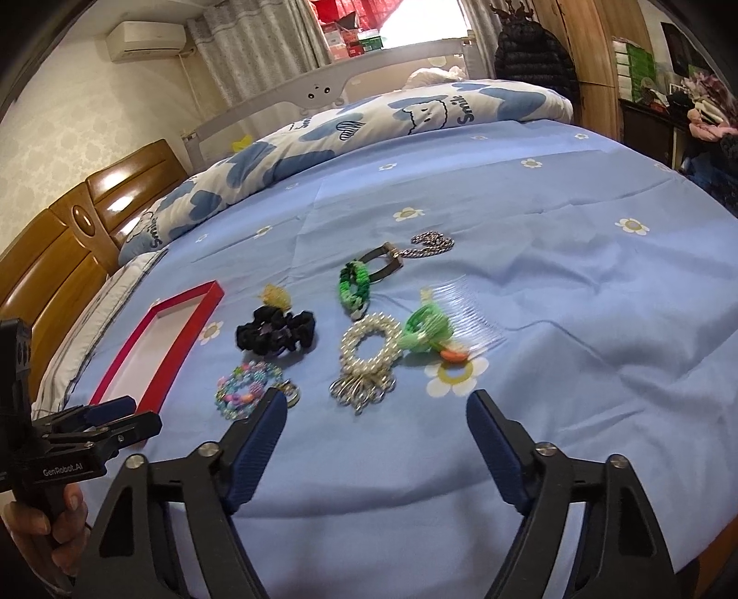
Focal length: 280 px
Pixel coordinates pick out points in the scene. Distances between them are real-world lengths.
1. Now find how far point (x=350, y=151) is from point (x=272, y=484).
It's about 92.8 centimetres.
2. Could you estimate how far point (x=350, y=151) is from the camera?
Somewhere near 81.8 centimetres.
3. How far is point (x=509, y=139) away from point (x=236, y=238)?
Roughly 76.9 centimetres in a straight line.
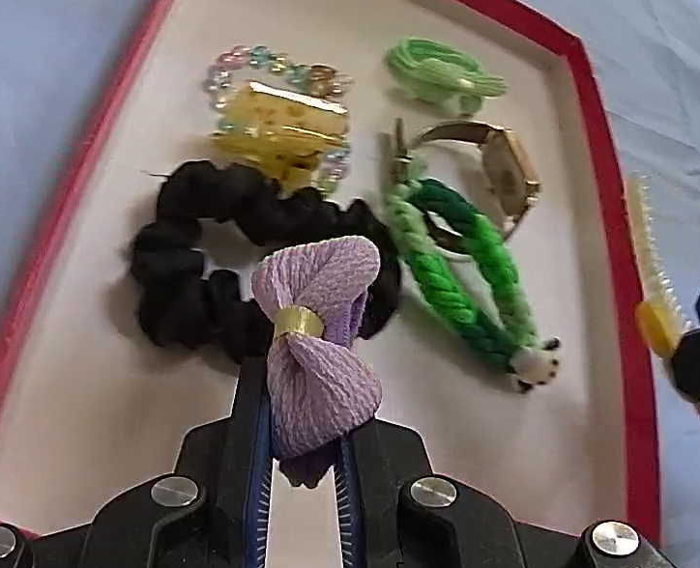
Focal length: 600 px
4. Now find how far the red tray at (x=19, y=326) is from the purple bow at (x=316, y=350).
It's about 7.8 centimetres.
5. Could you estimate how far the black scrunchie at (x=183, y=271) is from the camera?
Somewhere near 15.6 centimetres.
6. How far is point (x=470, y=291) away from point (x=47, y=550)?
Roughly 17.7 centimetres in a straight line.
